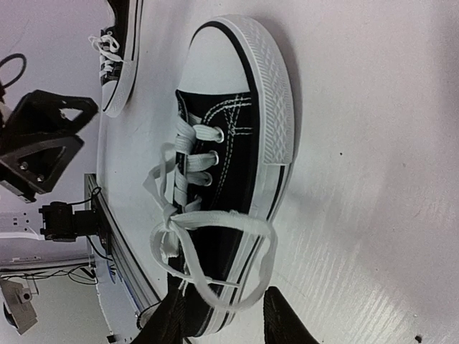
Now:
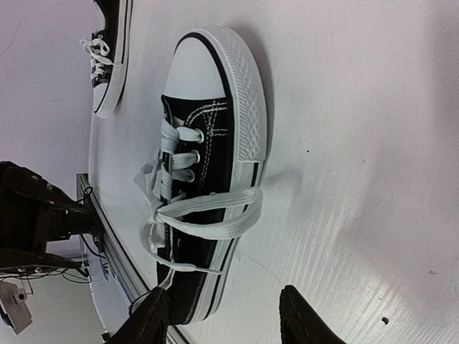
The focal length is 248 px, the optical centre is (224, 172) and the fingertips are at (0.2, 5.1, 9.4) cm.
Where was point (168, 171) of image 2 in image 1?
[182, 174]
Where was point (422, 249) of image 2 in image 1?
out of view
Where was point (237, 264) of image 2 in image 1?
[256, 276]
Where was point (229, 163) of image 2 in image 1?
[252, 165]
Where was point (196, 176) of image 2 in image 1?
[213, 180]
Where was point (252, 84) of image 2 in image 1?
[278, 77]
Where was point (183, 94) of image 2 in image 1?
[201, 89]
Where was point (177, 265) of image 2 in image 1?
[190, 277]
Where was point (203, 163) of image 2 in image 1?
[222, 166]
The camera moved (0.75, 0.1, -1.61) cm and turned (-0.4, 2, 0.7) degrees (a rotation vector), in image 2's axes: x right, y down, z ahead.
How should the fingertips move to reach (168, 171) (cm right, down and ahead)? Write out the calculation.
Same point in image 1: (182, 174)
Lens distortion: small
Corrected for the turn = (182, 174) rotated by (0.4, -2, -0.7) degrees = (173, 173)
Shift in x = 173 - 168 = 5 px, too small to triangulate
Depth ~ 16.1 cm
Right of the camera = (x - centre x) * depth / focal length = (168 - 224) * 16.1 / 248 = -3.6 cm
Down from the camera = (y - centre y) * depth / focal length = (171 - 172) * 16.1 / 248 = -0.1 cm
From the fingertips = (right, down, depth) - fingertips = (-3.6, -0.1, 16.1) - (0.2, 5.1, 9.4) = (-3.8, -5.2, 6.7) cm
Would closing now pinch that exact spot? no
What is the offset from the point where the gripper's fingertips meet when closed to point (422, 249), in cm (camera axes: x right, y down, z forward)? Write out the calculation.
Same point in image 1: out of view, so can't triangulate
Depth ~ 8.3 cm
Right of the camera ~ 9.0 cm
Down from the camera ~ 3.5 cm
From the fingertips = (right, down, depth) - fingertips = (9.0, 3.5, 8.3) - (0.2, 5.1, 9.4) = (8.8, -1.6, -1.1) cm
Would closing now pinch that exact spot? no
